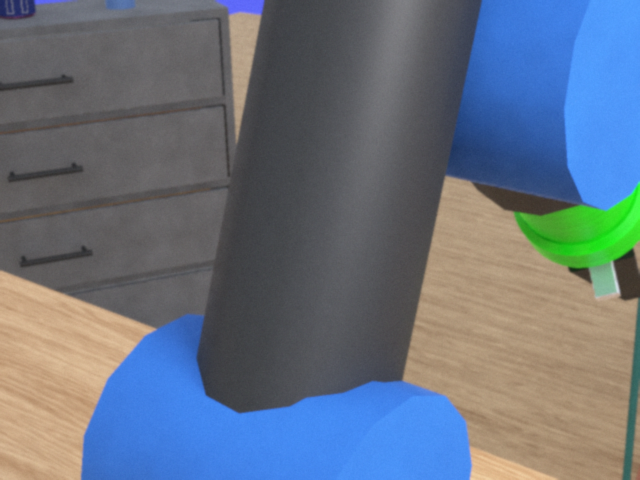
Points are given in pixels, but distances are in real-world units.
Measure the point at 261,152 to the point at 352,138, straight line.
That's roughly 3.4 centimetres.
Is the point at 352,138 less than 50 centimetres away from where the picture was taken?
yep
From this vantage point, how far off is the point at 261,152?
Somewhere near 39.0 centimetres.
Along the viewing direction, how far away is the point at 118,438?
I'd estimate 41.1 centimetres.
Could you check which is nearer to the camera, the point at 234,24 or the point at 25,319?
Going with the point at 25,319.
